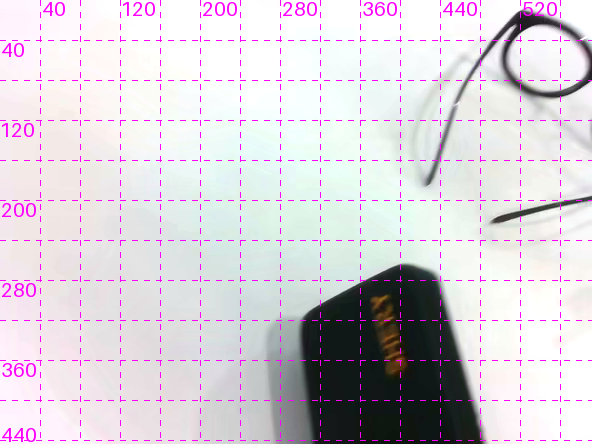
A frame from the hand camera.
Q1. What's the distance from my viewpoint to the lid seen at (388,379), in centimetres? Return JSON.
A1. {"value_cm": 19.9}

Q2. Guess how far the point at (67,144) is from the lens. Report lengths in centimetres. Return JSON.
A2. {"value_cm": 29.4}

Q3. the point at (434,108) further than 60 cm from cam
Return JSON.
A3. {"value": false}

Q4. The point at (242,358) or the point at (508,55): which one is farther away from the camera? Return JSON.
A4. {"value": "point at (508,55)"}

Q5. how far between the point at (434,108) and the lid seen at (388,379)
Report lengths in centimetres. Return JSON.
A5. {"value_cm": 23.5}

